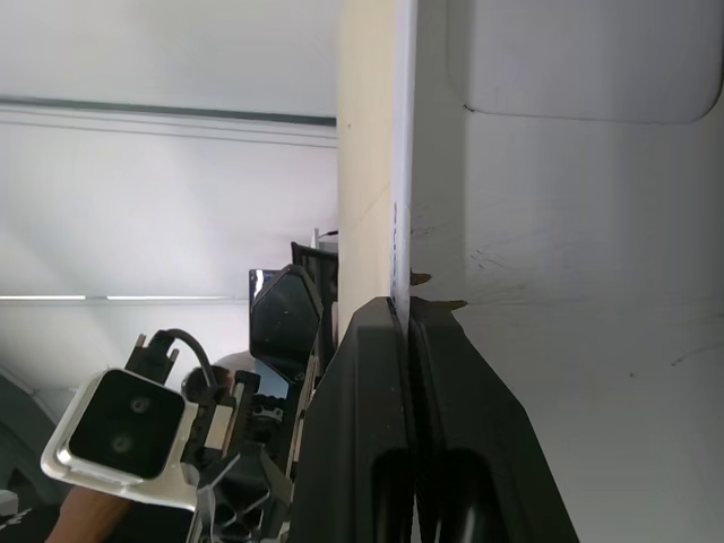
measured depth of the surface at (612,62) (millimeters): 128
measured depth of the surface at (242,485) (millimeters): 182
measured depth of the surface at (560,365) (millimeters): 120
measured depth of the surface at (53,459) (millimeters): 200
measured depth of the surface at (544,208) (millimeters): 120
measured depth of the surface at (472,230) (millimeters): 117
